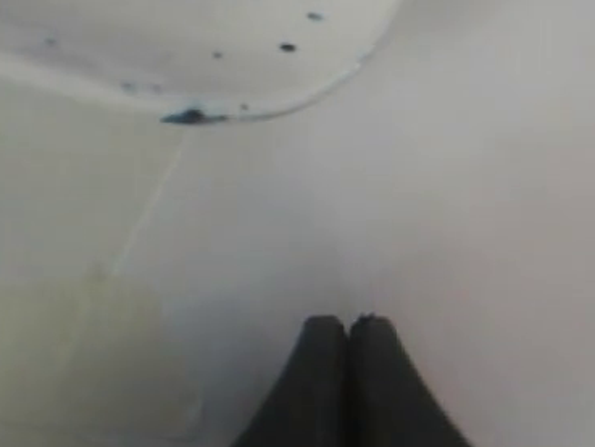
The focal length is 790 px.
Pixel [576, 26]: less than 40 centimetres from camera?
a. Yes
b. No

a. Yes

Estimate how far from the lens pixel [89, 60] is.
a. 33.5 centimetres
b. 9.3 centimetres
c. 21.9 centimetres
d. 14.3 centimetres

b. 9.3 centimetres

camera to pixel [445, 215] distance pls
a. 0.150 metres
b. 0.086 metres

a. 0.150 metres

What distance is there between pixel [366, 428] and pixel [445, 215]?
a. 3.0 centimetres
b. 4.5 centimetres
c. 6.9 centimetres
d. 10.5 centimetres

c. 6.9 centimetres

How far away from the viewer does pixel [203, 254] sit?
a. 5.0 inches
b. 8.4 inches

a. 5.0 inches

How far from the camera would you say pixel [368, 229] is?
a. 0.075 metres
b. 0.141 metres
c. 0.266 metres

b. 0.141 metres

